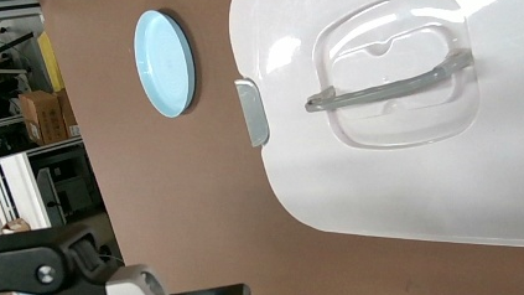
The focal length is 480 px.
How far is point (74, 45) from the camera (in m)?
1.204
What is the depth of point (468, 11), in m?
0.273
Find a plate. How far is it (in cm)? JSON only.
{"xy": [164, 57], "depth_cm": 83.7}
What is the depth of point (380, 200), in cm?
37.3
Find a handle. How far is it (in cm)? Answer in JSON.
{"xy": [326, 101], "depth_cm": 33.8}
